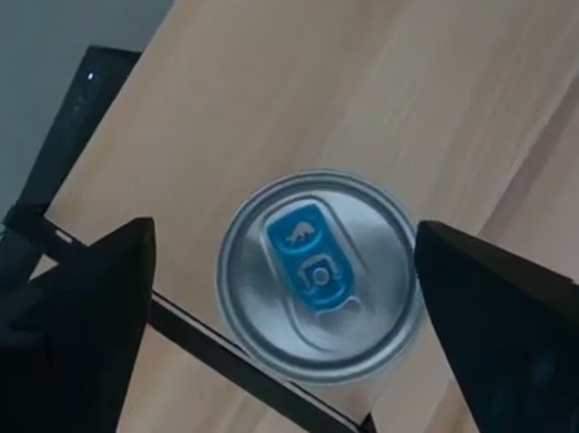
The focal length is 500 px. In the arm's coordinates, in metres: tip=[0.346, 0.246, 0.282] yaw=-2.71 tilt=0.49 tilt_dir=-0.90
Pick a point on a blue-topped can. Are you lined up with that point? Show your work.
Blue-topped can: at (317, 280)
Where the gripper would land: (301, 246)
Gap right in the image ≈ 0.004 m
Gap up in the image ≈ -0.008 m
Image right, in the arm's axes = (cos(yaw), sin(yaw)) = (cos(-2.71), sin(-2.71)) = (-0.908, -0.418)
Image up, in the arm's axes = (-sin(yaw), cos(yaw)) = (0.418, -0.908)
Move = gap right * image right + gap up * image up = 0.004 * (-0.908, -0.418) + (-0.008) * (0.418, -0.908) = (-0.007, 0.006) m
Goal = tip + move = (0.346, 0.246) + (-0.007, 0.006) = (0.339, 0.252) m
Length of the move = sqrt((-0.007)^2 + 0.006^2) = 0.009 m
Lined up (within 0.02 m)? 0.009 < 0.02, so yes
